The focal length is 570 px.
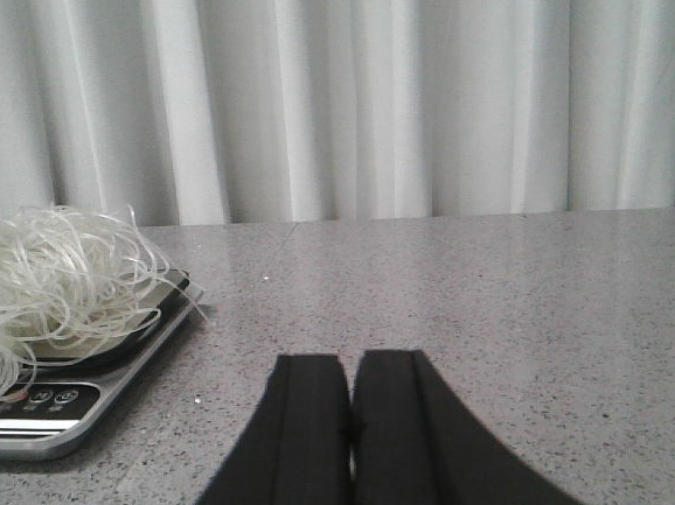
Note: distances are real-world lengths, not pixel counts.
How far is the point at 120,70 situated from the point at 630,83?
600 millimetres

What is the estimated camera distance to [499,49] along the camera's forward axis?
65.6 cm

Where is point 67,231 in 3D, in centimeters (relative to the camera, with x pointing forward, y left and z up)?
(37.0, 17.3, 1.4)

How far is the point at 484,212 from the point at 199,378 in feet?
1.504

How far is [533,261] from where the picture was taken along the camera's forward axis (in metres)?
0.531

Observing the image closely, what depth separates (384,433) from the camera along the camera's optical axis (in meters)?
0.086

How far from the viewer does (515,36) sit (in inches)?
25.44

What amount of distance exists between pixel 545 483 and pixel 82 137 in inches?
30.67

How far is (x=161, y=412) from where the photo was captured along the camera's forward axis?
335 mm

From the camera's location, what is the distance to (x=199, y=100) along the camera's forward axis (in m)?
0.694

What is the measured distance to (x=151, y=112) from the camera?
29.27 inches

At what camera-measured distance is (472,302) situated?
0.451m

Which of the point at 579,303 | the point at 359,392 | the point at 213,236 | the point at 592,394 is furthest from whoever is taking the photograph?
the point at 213,236

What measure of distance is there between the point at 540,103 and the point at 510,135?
0.049m

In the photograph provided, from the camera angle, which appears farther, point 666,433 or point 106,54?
point 106,54

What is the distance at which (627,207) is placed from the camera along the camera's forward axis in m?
0.684

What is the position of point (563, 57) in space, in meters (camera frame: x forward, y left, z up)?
(0.646, -0.254, 0.219)

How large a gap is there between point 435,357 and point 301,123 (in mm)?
405

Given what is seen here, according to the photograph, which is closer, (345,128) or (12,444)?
(12,444)

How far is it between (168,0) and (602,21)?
0.491m

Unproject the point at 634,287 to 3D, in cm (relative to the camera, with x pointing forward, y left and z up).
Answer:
(46.0, -23.5, -2.8)

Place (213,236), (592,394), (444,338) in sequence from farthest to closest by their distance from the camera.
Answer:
(213,236) → (444,338) → (592,394)

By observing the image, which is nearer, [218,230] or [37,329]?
[37,329]
